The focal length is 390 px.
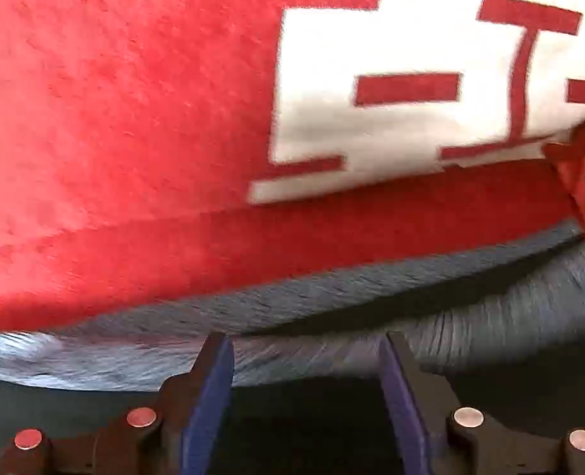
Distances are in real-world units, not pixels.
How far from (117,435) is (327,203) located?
228 mm

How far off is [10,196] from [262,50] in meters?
0.180

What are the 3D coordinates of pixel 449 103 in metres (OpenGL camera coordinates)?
(0.110, 0.095, -0.249)

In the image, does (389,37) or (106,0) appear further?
(389,37)

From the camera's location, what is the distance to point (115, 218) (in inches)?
9.45

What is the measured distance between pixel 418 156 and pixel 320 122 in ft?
0.280

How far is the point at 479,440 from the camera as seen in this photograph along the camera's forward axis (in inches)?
2.62

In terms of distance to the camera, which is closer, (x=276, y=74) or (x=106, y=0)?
(x=106, y=0)

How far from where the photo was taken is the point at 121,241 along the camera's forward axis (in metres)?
0.266

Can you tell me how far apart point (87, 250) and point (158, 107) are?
126 mm

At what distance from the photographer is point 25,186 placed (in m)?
0.202

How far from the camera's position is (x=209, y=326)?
21.8 centimetres

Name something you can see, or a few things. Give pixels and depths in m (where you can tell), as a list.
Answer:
- pants (315, 449)
- red blanket (60, 59): 0.166 m

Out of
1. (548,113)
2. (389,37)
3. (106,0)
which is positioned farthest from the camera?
(548,113)

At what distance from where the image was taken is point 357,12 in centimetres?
19.3

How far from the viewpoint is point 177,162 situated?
0.748 ft

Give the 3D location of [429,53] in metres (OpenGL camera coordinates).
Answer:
(0.087, 0.118, -0.221)

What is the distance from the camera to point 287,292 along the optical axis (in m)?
0.232
